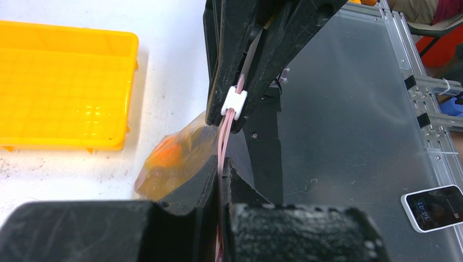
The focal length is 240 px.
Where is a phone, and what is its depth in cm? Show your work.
Pixel: (434, 207)
Endpoints: (429, 189), (439, 229)
Size in the image = sqrt((439 - 429)**2 + (229 - 189)**2) = 41 px
Physical size ~ 7.9 cm
Distance = focal length * physical size / size in the image = 240 * 7.9 / 41 = 46.2 cm
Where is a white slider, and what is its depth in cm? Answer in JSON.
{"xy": [233, 102], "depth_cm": 12.4}
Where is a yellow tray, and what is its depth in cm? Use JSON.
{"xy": [60, 82], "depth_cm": 46.7}
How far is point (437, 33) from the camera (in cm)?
138.6
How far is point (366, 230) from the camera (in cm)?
3.1
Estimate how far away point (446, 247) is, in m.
0.464
